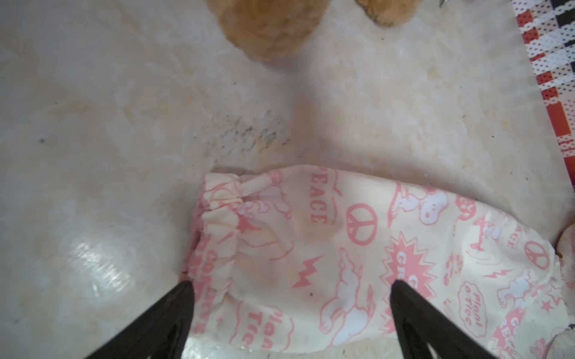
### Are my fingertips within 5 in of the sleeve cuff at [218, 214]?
yes

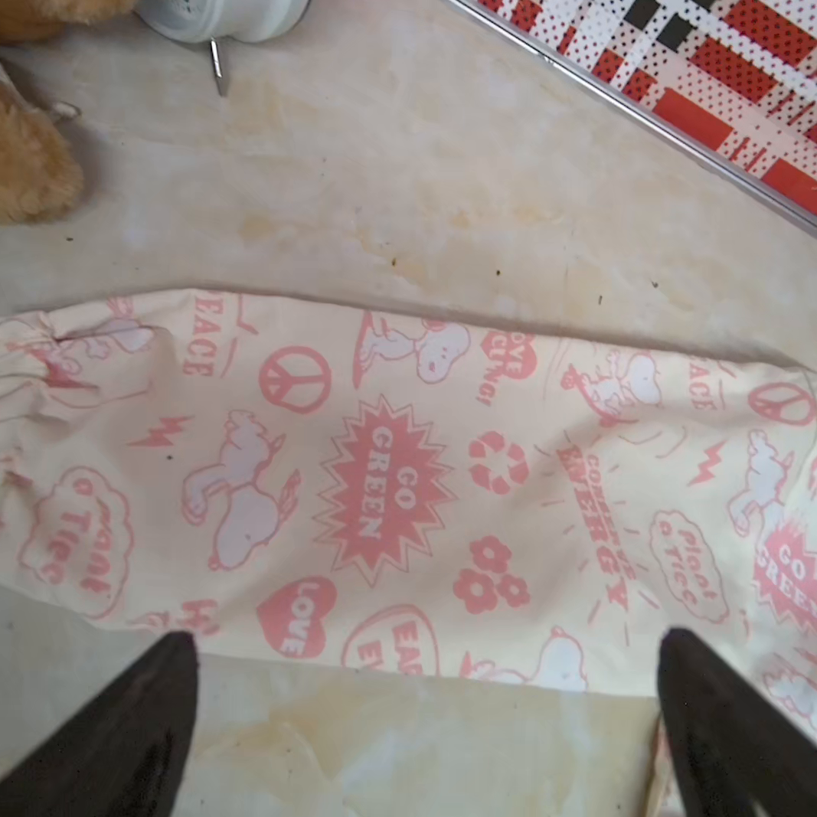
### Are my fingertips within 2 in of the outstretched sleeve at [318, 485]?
no

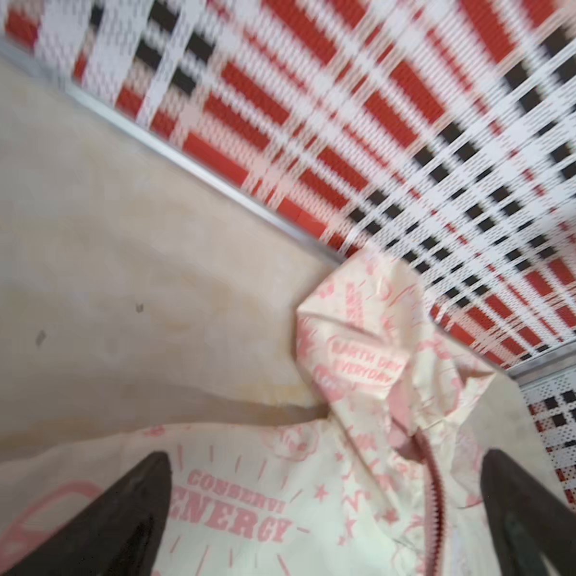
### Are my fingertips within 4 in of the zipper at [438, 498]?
no

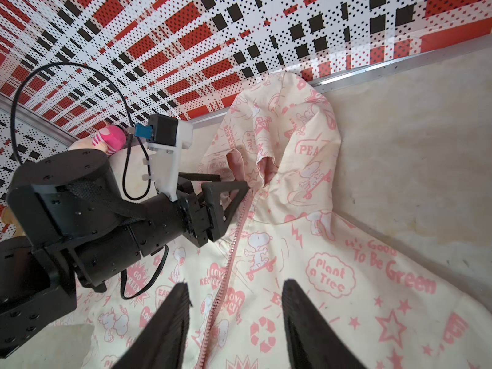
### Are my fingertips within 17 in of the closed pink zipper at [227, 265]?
yes

